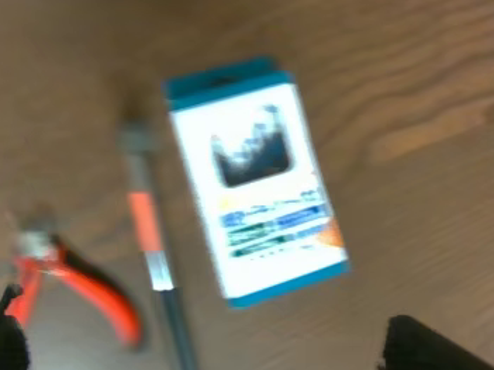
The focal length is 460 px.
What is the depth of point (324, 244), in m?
0.28
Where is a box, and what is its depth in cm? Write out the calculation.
Position in the image: (238, 118)
Opposite edges: (223, 68), (289, 291)
Size in pixels = √((289 − 223)² + (291 − 68)²) = 233 px
Physical size ≈ 14.9 cm
Distance = focal length × physical size / size in pixels = 460 × 14.9 / 233 = 29.4 cm
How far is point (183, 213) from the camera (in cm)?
29.2
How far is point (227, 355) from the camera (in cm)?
29.1
